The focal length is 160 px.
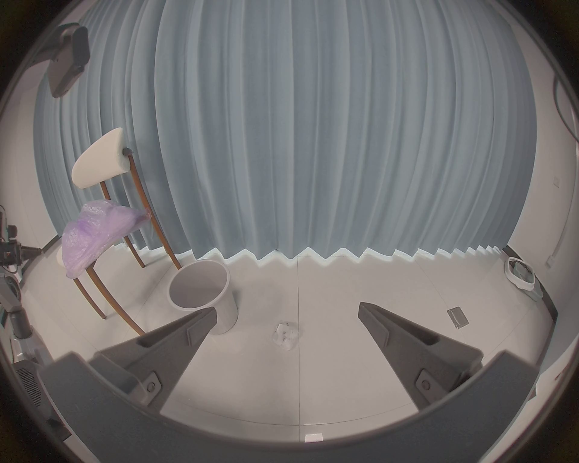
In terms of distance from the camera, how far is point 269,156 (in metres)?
0.644

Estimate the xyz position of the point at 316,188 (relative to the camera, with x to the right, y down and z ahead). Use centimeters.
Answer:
(12.6, -20.3, 71.1)

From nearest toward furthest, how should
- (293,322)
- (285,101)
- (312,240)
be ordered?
1. (285,101)
2. (293,322)
3. (312,240)

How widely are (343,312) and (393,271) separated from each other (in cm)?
43.2

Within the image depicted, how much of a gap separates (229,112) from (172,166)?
1.189 feet

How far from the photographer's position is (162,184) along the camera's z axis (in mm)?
666

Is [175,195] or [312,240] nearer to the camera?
[175,195]

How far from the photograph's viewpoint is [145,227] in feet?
2.677

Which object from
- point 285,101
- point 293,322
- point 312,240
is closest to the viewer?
point 285,101

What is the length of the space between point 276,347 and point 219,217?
65.3 cm

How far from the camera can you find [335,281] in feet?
2.594

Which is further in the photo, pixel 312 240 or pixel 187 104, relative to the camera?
pixel 312 240

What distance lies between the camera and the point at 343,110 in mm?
470

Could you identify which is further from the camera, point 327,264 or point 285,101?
point 327,264

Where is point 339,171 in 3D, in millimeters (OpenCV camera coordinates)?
(206, -246, 599)

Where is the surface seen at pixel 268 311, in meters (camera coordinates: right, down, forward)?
(-0.092, 0.355, 0.658)

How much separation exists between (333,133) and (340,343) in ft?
2.723

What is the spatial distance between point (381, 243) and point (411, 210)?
0.890 feet

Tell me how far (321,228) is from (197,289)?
661mm

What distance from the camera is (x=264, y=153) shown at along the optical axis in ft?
2.051

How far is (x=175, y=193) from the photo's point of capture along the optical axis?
2.177 feet

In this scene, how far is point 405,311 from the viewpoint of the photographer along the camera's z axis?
0.594 m

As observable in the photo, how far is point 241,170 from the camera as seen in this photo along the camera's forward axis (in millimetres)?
650
